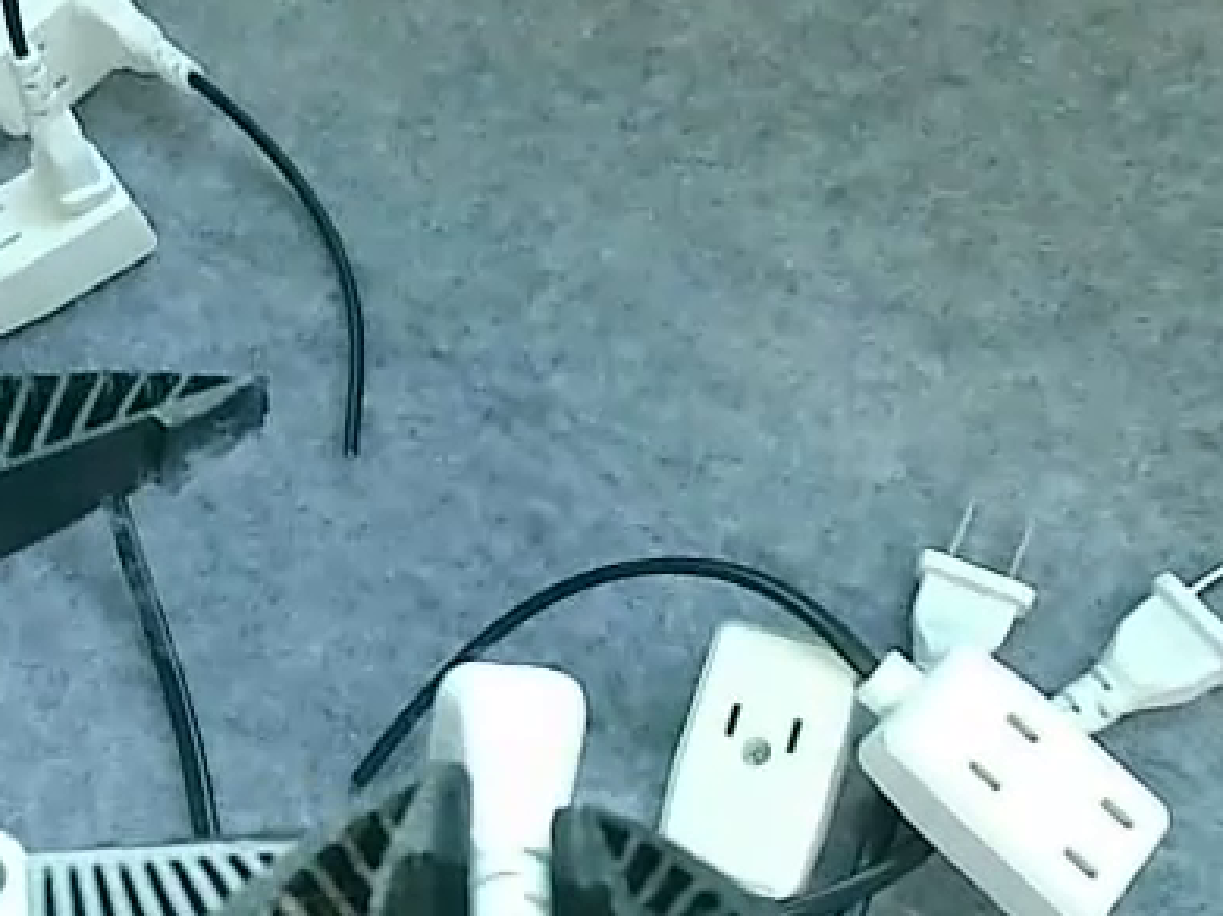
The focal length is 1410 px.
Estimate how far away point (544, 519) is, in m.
0.302
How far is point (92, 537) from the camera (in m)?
0.313
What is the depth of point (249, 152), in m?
0.351
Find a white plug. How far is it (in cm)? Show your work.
Pixel: (757, 766)
Edges: (680, 736), (839, 784)
Size in pixels = sqrt((839 - 680)**2 + (784 - 736)**2) = 166 px
Actual size ~ 3.0 cm
Depth = focal length * actual size / size in pixels = 1410 * 3.0 / 166 = 25.5 cm
